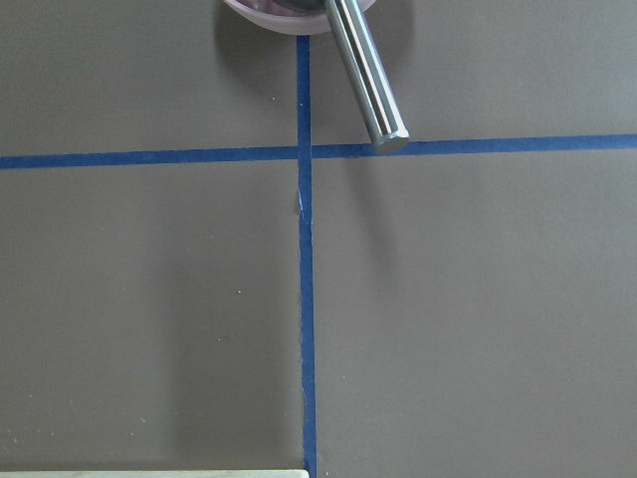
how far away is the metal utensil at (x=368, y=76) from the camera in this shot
Roughly 23.3 cm
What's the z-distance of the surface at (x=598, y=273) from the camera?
Roughly 33.0 cm
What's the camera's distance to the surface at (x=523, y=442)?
Roughly 33.2 cm
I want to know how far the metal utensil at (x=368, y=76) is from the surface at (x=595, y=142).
Roughly 20.0 cm
